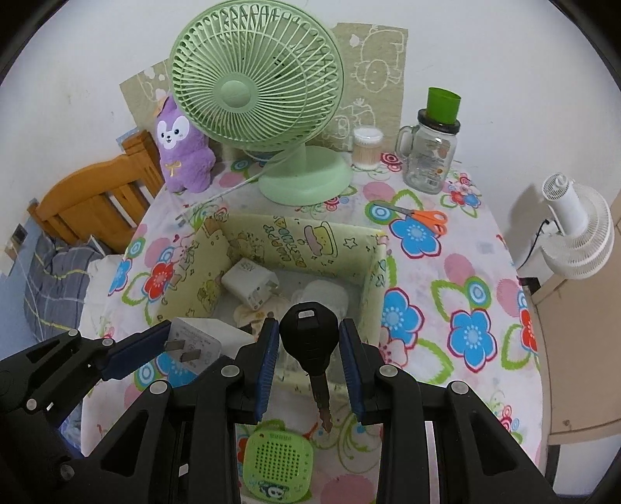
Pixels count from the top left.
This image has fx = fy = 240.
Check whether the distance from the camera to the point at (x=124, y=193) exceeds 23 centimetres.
yep
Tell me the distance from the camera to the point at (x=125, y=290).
32.9 centimetres
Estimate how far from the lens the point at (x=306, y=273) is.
29.7 centimetres
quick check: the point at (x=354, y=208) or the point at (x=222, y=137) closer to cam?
the point at (x=222, y=137)
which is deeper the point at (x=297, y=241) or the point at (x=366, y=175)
the point at (x=366, y=175)
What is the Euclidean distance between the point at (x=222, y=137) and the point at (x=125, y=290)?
30.5 centimetres
